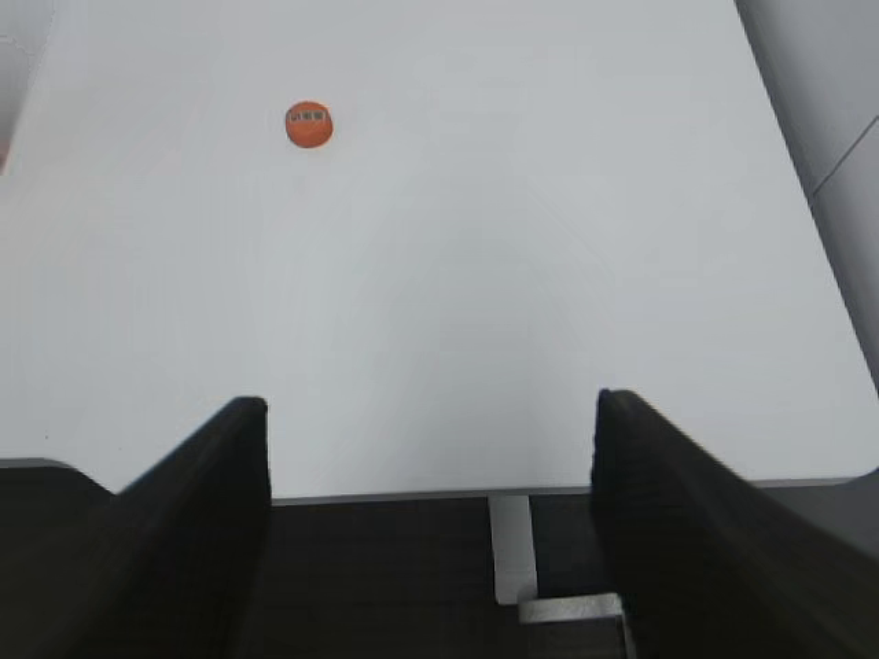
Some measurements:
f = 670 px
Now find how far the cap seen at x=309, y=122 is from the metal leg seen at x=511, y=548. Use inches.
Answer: about 29.1 inches
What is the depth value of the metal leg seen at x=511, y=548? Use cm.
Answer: about 97.5 centimetres
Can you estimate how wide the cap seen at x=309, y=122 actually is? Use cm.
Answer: about 3.1 centimetres
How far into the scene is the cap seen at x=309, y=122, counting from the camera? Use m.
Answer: about 0.436 metres
